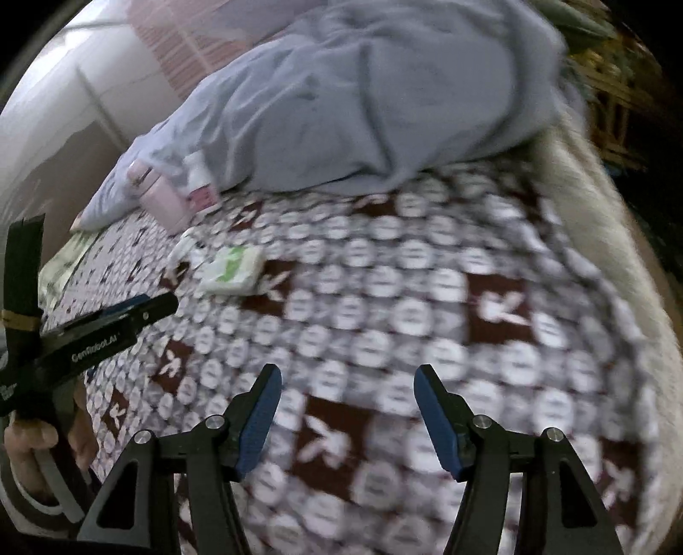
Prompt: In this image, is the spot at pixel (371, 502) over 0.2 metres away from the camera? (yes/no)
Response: no

